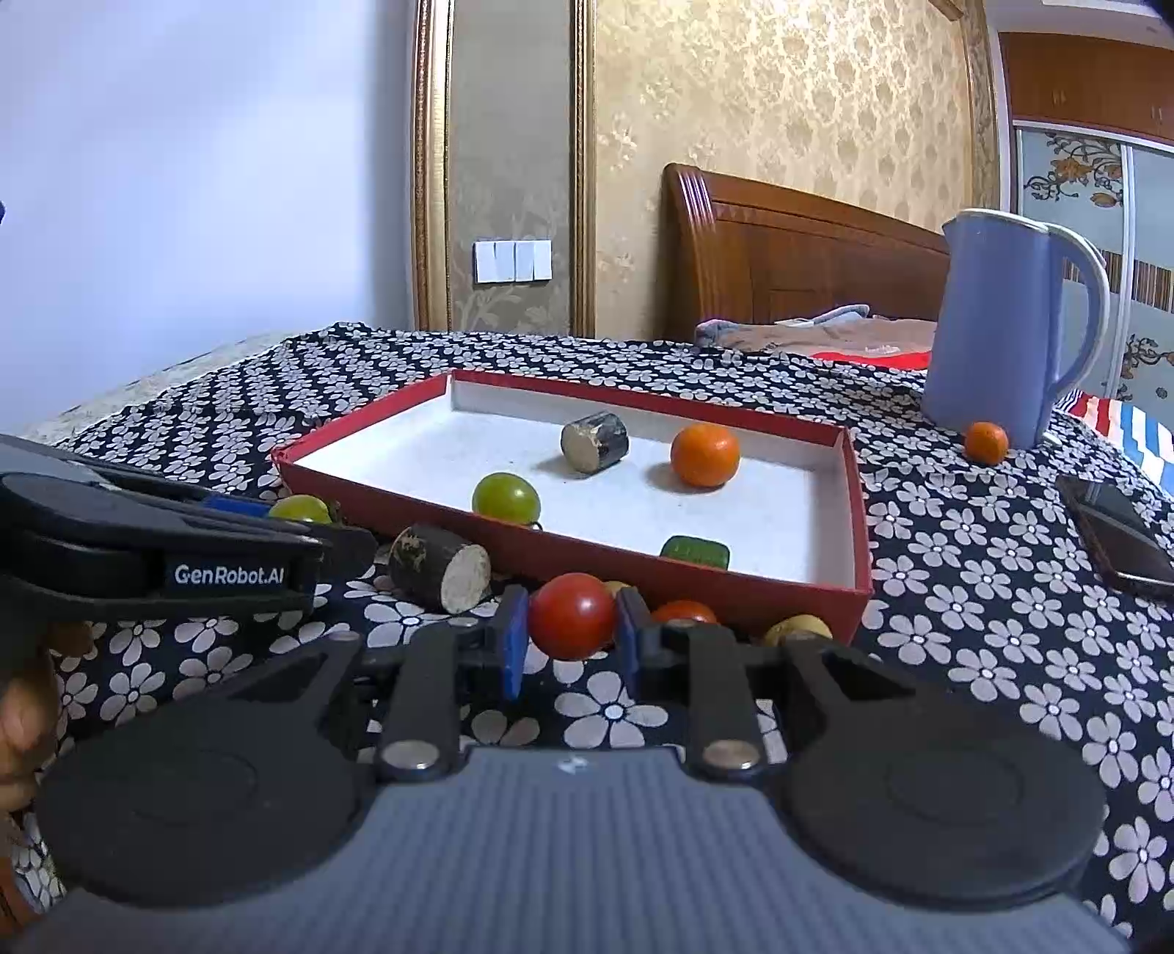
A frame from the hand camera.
Side to side, the width of the small orange near column 706, row 455 is about 43 mm.
From the camera's viewpoint, the closer of the blue jug near column 996, row 339 and the round green fruit near column 507, row 498 is the round green fruit.
